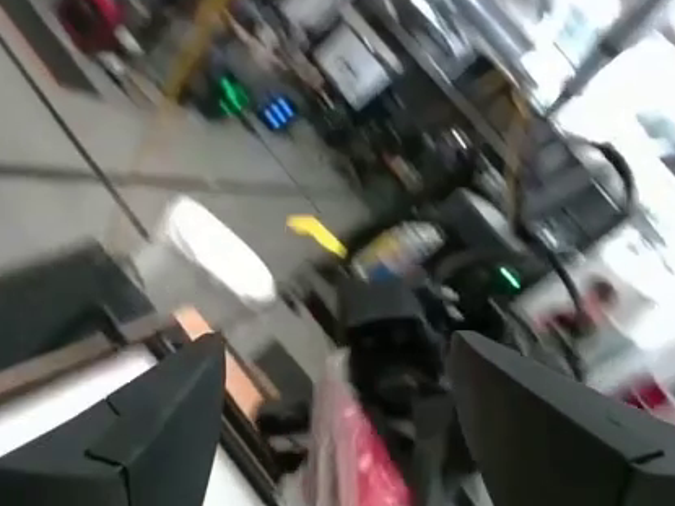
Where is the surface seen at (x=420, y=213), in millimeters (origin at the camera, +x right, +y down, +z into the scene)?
(174, -83, 1147)

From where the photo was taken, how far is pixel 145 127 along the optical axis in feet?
11.118

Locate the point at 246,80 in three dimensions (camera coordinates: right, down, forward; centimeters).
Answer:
(-81.6, -153.0, 465.1)

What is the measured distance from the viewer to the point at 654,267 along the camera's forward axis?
4.026 metres

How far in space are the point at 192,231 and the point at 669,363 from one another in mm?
4194

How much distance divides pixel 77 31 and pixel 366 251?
126.82 inches

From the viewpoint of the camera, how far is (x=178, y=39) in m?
4.063

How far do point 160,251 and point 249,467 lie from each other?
106.4 cm

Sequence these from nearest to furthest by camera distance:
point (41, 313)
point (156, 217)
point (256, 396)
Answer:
point (256, 396) < point (41, 313) < point (156, 217)

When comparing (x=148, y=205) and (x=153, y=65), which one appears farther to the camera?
(x=153, y=65)

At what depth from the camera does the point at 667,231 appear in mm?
3896

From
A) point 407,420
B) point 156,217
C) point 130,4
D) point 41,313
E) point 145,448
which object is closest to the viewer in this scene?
point 145,448

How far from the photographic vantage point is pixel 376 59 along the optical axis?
15.539ft

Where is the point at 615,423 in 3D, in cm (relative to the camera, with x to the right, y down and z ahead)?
(3.4, 2.1, 6.7)

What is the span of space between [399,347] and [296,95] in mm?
4897

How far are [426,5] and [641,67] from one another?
1.703m

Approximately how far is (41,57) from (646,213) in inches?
160.12

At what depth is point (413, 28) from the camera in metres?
4.451

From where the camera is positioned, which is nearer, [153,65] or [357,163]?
[153,65]

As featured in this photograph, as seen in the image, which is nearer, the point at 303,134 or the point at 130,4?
the point at 130,4

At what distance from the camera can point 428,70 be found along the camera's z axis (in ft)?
14.597

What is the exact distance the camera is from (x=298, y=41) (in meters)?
4.675

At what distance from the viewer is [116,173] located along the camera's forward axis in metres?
2.681
